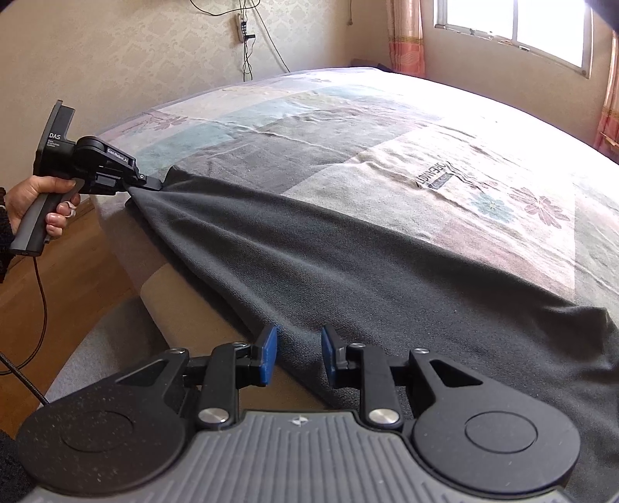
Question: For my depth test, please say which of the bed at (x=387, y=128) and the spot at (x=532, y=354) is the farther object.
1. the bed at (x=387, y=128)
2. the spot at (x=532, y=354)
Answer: 1

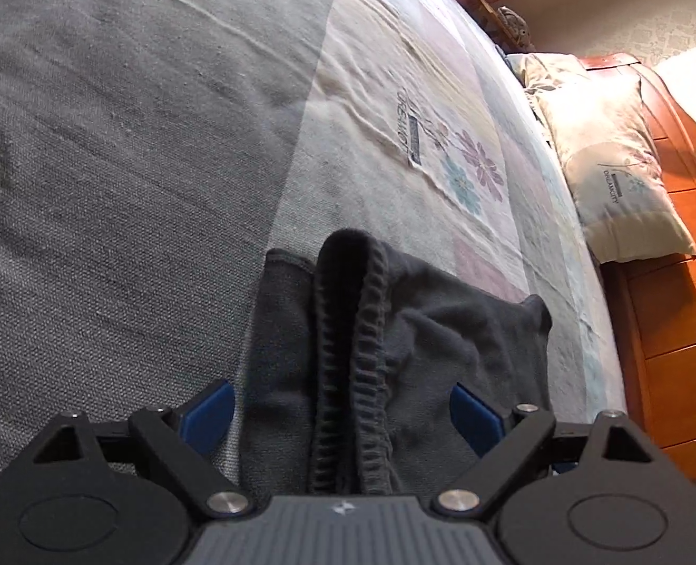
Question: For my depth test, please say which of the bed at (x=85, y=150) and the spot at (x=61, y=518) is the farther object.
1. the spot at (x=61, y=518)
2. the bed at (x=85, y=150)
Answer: 2

